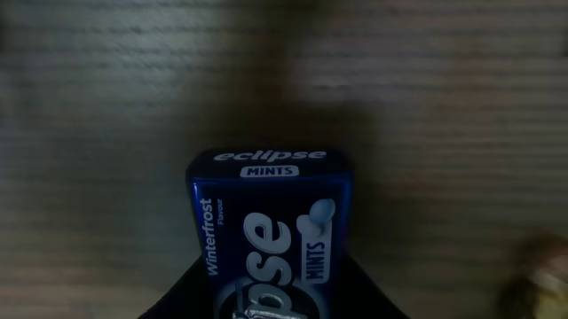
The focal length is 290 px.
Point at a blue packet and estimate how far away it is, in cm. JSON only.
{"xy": [271, 195], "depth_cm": 5.9}
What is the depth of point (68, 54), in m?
0.08
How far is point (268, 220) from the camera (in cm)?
6.1
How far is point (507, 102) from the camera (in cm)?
8.4
